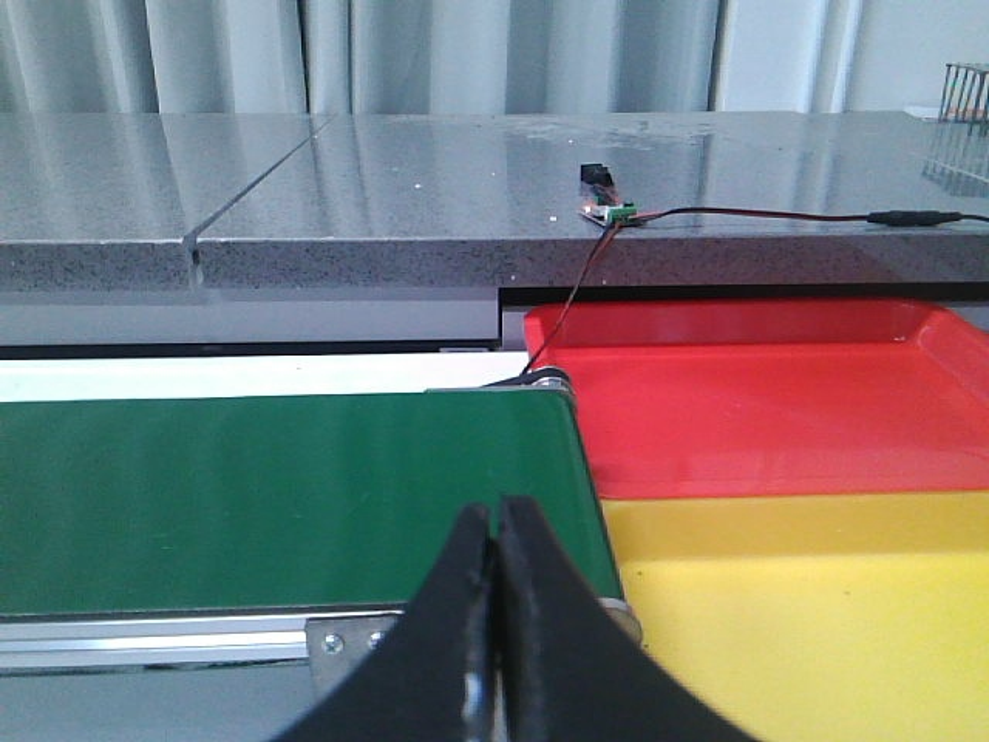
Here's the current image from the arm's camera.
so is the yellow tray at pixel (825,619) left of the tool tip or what nope
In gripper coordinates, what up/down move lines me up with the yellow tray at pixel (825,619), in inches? down 6.1 in
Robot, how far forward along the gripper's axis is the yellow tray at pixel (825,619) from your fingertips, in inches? 6.8 in
